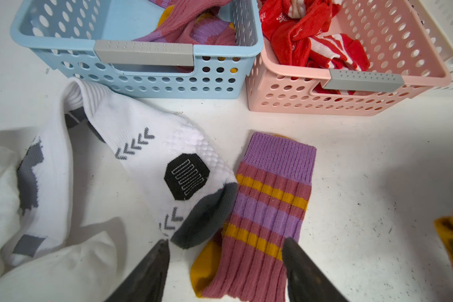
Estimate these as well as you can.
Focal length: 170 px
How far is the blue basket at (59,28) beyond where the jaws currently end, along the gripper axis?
14.7 cm
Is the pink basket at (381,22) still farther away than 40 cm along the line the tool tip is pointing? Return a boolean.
False
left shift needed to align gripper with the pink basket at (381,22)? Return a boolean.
False
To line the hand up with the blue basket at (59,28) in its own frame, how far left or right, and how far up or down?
Left 16.9 cm, up 11.3 cm
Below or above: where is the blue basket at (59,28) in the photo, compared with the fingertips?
Above
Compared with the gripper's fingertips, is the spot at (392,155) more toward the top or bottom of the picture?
Top
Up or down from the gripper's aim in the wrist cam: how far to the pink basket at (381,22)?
Up 13.0 cm
